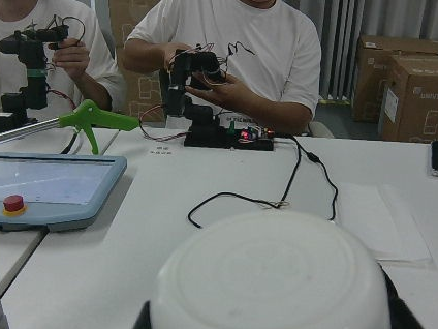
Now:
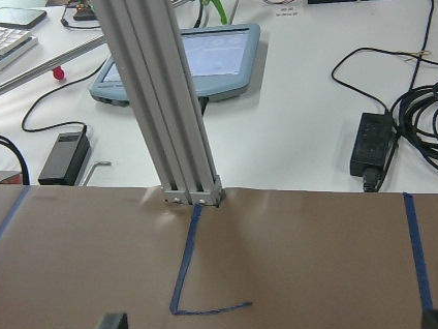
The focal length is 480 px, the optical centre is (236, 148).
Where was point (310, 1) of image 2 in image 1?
[186, 143]
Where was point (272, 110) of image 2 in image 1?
[115, 246]
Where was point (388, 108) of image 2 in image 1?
hidden
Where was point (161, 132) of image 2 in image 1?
out of view
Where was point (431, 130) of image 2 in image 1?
hidden
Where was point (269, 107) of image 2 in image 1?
[113, 243]
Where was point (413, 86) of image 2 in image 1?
hidden
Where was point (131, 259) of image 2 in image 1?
out of view
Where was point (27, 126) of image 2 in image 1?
out of view
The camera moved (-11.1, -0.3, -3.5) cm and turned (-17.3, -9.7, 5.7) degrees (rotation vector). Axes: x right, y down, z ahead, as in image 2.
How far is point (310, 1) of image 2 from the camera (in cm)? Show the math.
Match in image 1: (186, 143)
Lens distortion: small
Without the rotation = (186, 143) rotated by (17.3, 9.7, -5.7) degrees = (260, -6)
Shift in x = 260 - 310 = -50 px
Pixels from centre = 260 - 236 = 24 px
Depth = (focal length * move right - pixels from centre * move ahead) / shift = (480 * (-11.1) - 24 * (-3.5)) / (-50) = (-5328 - (-84)) / (-50) = -5244 / (-50) = 104.9 cm
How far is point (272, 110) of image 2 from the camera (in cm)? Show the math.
Match in image 1: (115, 246)
Lens distortion: small
Without the rotation = (115, 246) rotated by (17.3, 9.7, -5.7) degrees = (203, 106)
Shift in x = 203 - 272 = -69 px
Pixels from centre = 203 - 236 = -33 px
Depth = (focal length * move right - pixels from centre * move ahead) / shift = (480 * (-11.1) - (-33) * (-3.5)) / (-69) = (-5328 - 115.5) / (-69) = -5443.5 / (-69) = 78.9 cm
